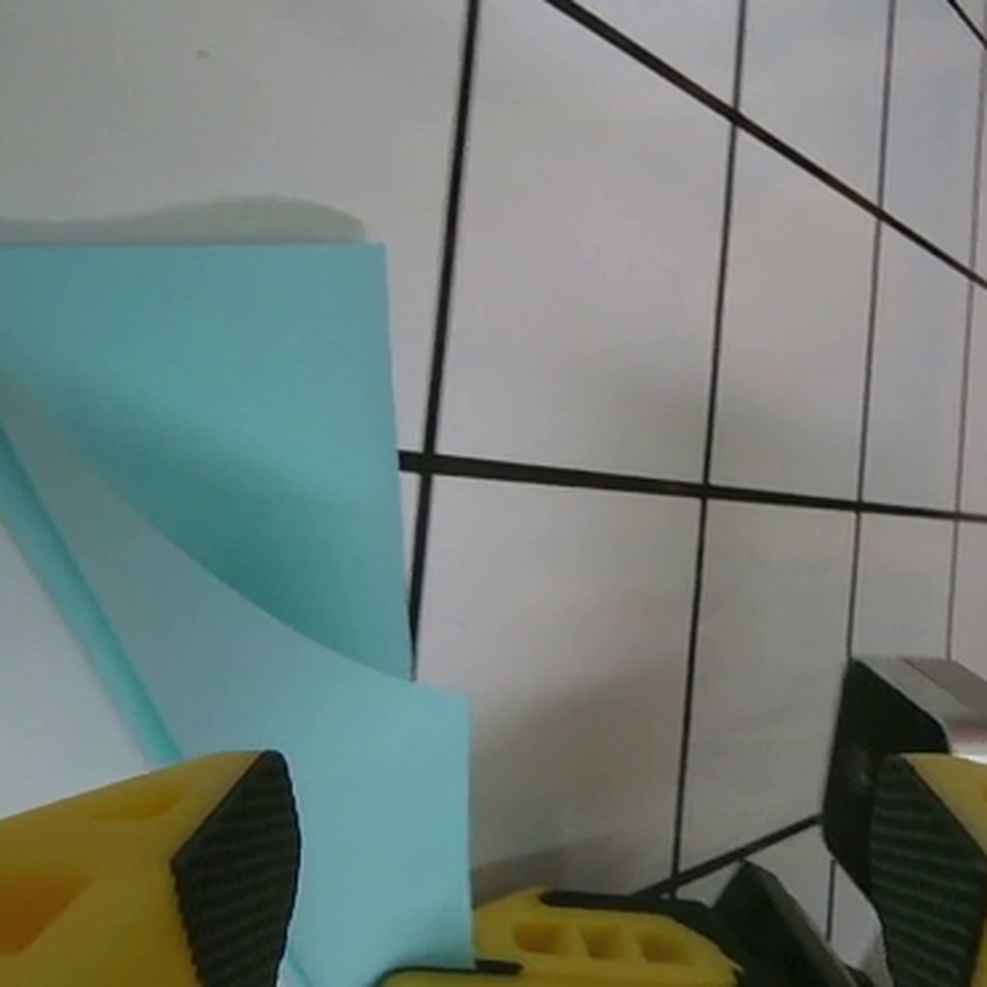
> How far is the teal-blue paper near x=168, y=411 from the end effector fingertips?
Something like 9.3 centimetres.
